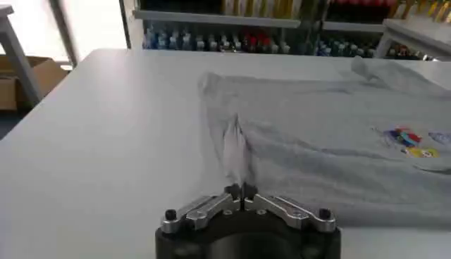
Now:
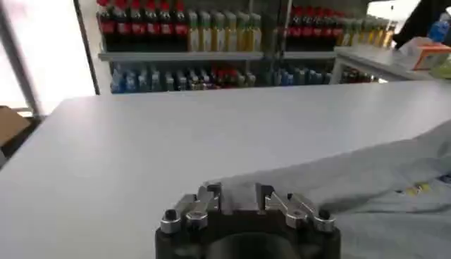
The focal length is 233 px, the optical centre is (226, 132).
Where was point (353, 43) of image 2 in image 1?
[408, 15]
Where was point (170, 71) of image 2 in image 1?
[202, 34]
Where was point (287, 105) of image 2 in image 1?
[315, 75]
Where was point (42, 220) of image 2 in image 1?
[66, 153]
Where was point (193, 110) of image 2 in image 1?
[216, 71]
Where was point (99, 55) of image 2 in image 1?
[133, 12]
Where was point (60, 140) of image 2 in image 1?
[87, 87]
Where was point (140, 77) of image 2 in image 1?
[171, 39]
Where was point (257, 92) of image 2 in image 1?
[286, 60]
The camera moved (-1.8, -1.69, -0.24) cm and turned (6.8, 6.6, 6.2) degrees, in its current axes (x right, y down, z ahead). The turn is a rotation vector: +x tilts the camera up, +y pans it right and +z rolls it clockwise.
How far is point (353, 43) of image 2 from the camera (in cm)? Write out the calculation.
In image 1: (408, 15)
Lens distortion: small
With the camera's turn undone = (408, 15) rotated by (-6.8, -6.6, -6.2) degrees = (350, 40)
Parallax in x = 350 − 353 = -3 px, too small to triangulate
Depth by eye ≈ 150.7 cm
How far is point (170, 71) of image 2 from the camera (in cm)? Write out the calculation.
In image 1: (202, 34)
Lens distortion: small
With the camera's turn undone = (202, 34) rotated by (-6.8, -6.6, -6.2) degrees = (167, 68)
Parallax in x = 167 − 170 = -3 px, too small to triangulate
Depth by eye ≈ 144.4 cm
